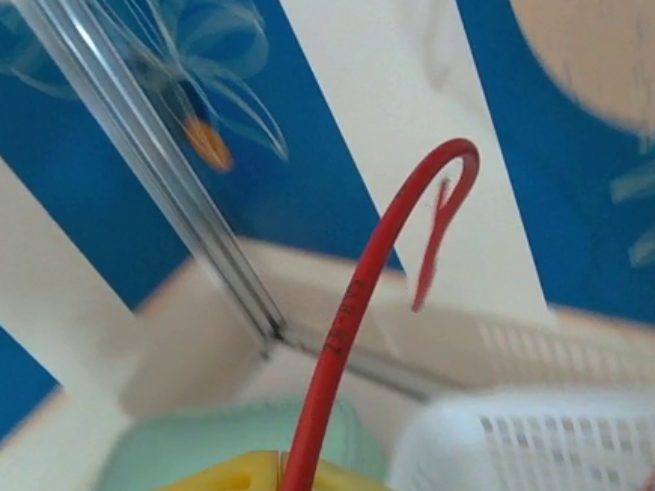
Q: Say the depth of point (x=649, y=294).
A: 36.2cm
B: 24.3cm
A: A
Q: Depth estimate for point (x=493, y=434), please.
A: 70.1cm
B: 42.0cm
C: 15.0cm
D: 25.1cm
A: B
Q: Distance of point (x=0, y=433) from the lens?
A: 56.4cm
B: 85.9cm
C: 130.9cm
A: A
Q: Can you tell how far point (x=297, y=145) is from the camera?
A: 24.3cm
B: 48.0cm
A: B
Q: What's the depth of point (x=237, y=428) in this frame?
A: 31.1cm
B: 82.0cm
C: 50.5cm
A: C
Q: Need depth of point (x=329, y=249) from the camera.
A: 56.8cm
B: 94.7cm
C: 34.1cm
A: A
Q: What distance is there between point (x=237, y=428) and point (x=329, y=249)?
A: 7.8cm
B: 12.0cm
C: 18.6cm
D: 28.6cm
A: C
